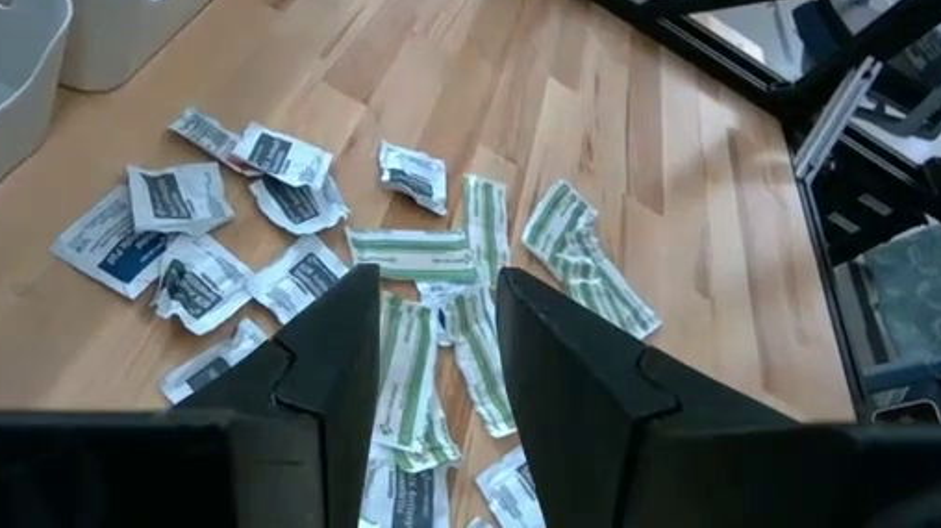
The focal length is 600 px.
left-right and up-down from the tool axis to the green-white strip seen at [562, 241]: Right: 11.2 cm; down: 12.1 cm.
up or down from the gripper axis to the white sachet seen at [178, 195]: Down.
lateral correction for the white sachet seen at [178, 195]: Left: 12.6 cm.
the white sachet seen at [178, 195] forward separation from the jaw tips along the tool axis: 20.9 cm.
